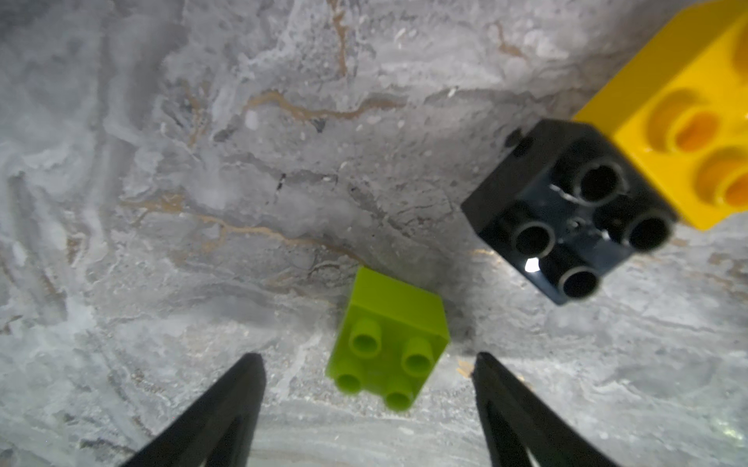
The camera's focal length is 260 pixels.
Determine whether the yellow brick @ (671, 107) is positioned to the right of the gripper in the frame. yes
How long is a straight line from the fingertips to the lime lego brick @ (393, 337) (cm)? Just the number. 2.7
